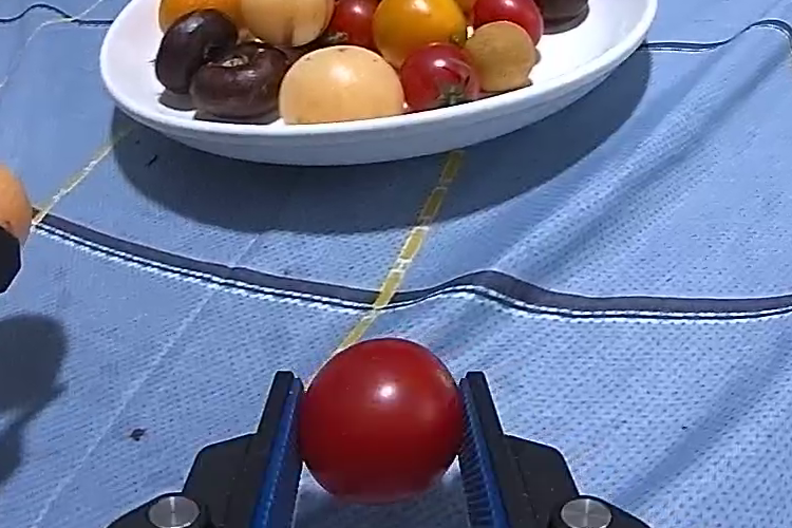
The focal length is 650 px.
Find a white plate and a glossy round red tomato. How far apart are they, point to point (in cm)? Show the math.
White plate: at (574, 77), depth ≈ 20.1 cm
Glossy round red tomato: at (497, 5), depth ≈ 25.3 cm
Gap across the image ≈ 4.5 cm
Depth gap = 25.3 − 20.1 = 5.2 cm
Distance = √(gap across the image² + depth gap²) = √(4.5² + 5.2²) = 6.9 cm
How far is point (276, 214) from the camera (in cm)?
22.6
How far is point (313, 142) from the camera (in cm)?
19.7
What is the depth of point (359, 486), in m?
0.108
